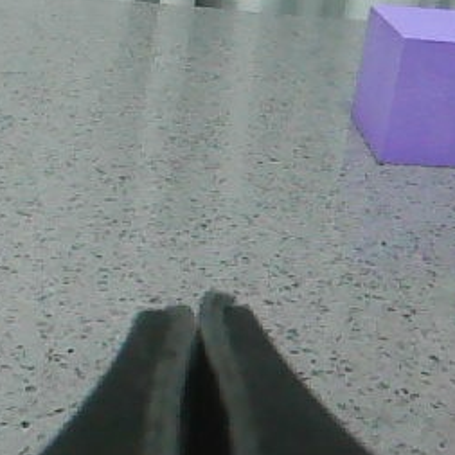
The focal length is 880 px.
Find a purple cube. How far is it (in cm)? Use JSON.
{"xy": [445, 76], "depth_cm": 38.6}
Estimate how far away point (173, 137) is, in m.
0.410
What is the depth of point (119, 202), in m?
0.344
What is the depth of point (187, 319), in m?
0.114
